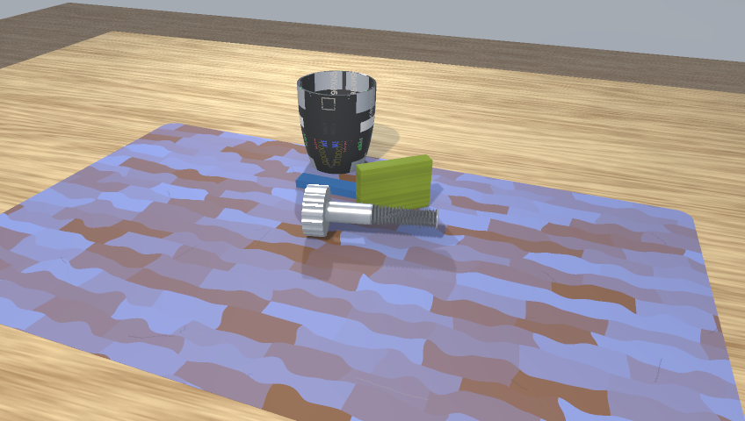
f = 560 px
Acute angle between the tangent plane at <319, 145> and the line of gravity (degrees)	9°
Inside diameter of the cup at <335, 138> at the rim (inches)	3 inches
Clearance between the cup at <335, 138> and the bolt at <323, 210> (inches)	4 inches
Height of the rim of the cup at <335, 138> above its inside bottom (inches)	3 inches
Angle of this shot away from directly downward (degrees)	59°
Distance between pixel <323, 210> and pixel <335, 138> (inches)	5 inches
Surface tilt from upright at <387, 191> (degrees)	0°
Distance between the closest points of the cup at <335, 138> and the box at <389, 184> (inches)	3 inches
